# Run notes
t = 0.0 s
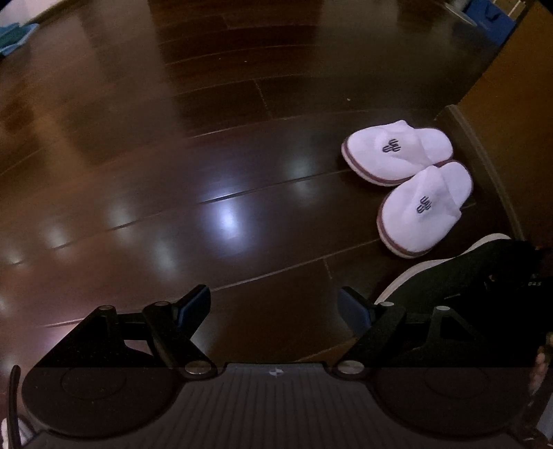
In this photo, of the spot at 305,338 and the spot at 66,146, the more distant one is the spot at 66,146.
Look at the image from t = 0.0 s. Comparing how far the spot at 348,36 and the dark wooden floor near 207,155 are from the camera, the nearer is the dark wooden floor near 207,155.
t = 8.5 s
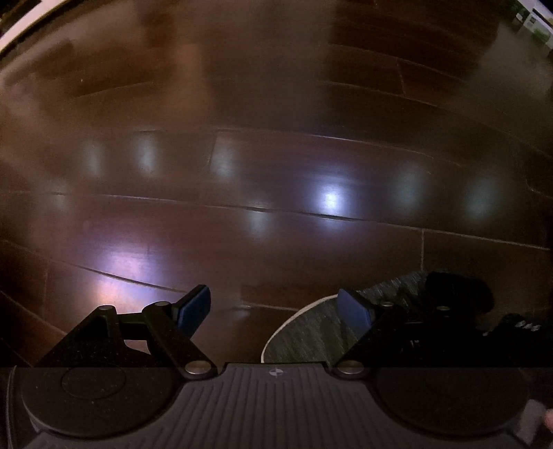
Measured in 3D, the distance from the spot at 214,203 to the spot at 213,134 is 9.2 cm.
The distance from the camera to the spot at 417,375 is 5.4 cm.
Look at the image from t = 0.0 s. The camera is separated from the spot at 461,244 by 34.1 cm.
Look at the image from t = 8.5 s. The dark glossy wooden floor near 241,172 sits 28.1 cm from the camera.
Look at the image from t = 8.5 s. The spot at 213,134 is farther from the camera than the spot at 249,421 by 25.0 cm.
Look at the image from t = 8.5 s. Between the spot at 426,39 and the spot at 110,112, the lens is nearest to the spot at 110,112.
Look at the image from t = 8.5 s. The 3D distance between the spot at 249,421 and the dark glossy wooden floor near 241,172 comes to 26.3 cm.
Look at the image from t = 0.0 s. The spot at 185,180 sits 34.8 cm from the camera.
